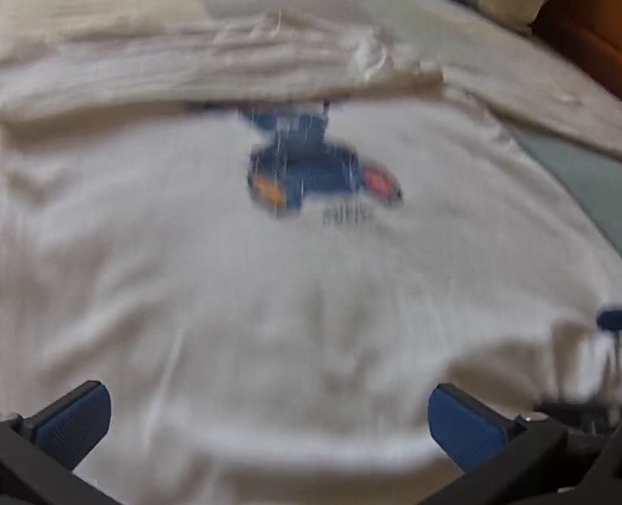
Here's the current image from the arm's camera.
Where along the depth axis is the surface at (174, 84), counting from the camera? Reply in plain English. The surface at (174, 84) is at a depth of 35.0 cm.
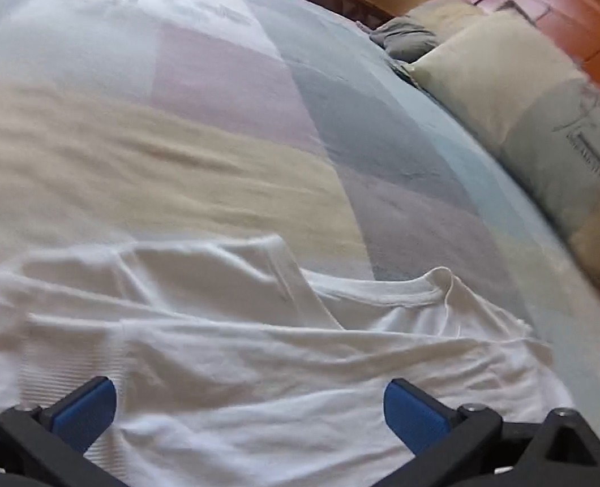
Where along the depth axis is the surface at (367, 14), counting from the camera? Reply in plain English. The surface at (367, 14) is at a depth of 151.1 cm.
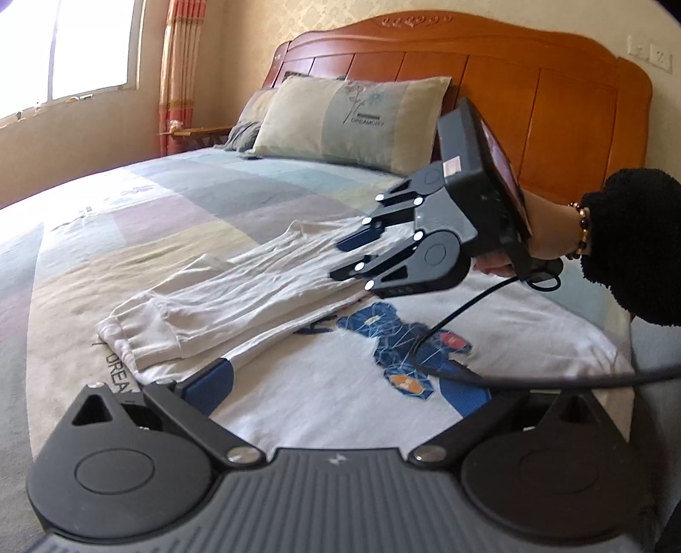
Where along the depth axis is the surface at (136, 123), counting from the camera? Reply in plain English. The surface at (136, 123) is at a depth of 172.3 cm.
